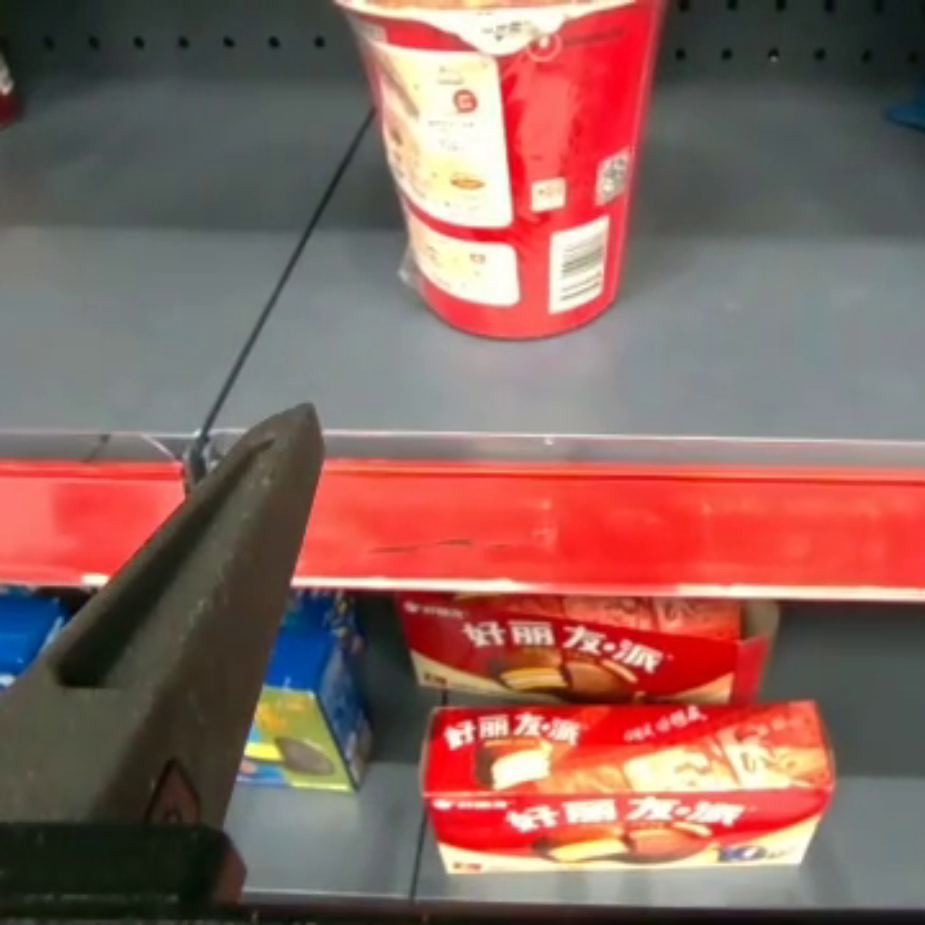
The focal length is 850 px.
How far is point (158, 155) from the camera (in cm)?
38.3
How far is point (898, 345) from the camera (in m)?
0.278
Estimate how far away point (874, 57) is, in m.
0.475
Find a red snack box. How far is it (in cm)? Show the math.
Position in the image: (569, 787)
Endpoints: (425, 790), (831, 784)
Apparent span = √((831 − 425)² + (790 − 784)²) = 406 px
True span ≈ 22.8 cm
Distance from the camera = focal length × true span ÷ apparent span = 850 × 22.8 ÷ 406 = 47.7 cm
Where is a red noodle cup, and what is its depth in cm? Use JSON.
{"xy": [510, 78], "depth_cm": 21.2}
